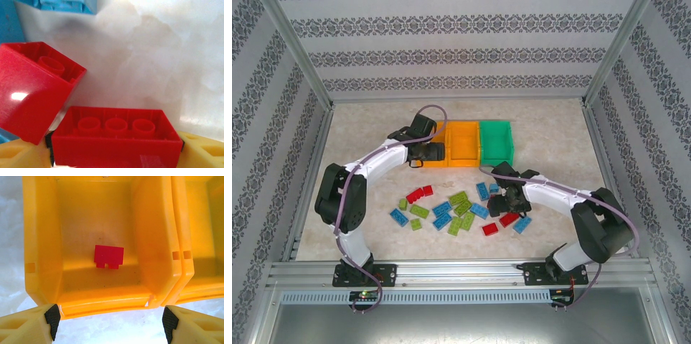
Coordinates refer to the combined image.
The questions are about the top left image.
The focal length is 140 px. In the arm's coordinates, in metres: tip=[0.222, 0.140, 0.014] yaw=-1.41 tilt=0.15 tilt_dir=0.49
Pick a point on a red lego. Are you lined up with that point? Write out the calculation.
Red lego: pixel (115, 136)
Where the gripper would land: (112, 137)
Gap right in the picture ≈ 0.002 m
Gap up in the picture ≈ 0.013 m
Picture right, in the arm's axes = (cos(yaw), sin(yaw)) = (cos(-1.41), sin(-1.41)) = (0.160, -0.987)
Picture up, in the arm's axes = (-sin(yaw), cos(yaw)) = (0.987, 0.160)
Move = gap right × picture right + gap up × picture up = 0.002 × (0.160, -0.987) + 0.013 × (0.987, 0.160) = (0.013, 0.000) m
Goal = tip + move = (0.222, 0.140) + (0.013, 0.000) = (0.235, 0.140) m
Distance to move = √(0.013² + 0.000²) = 0.013 m
Lined up (within 0.02 m)? 0.013 < 0.02, so yes
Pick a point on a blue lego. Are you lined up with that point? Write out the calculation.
Blue lego: pixel (59, 5)
Where the gripper would land: (112, 137)
Gap right in the picture ≈ -0.027 m
Gap up in the picture ≈ 0.080 m
Picture right, in the arm's axes = (cos(yaw), sin(yaw)) = (cos(-1.41), sin(-1.41)) = (0.160, -0.987)
Picture up, in the arm's axes = (-sin(yaw), cos(yaw)) = (0.987, 0.160)
Move = gap right × picture right + gap up × picture up = -0.027 × (0.160, -0.987) + 0.080 × (0.987, 0.160) = (0.075, 0.039) m
Goal = tip + move = (0.222, 0.140) + (0.075, 0.039) = (0.297, 0.179) m
Distance to move = √(0.075² + 0.039²) = 0.085 m
Lined up (within 0.02 m)? 0.085 ≥ 0.02, so no
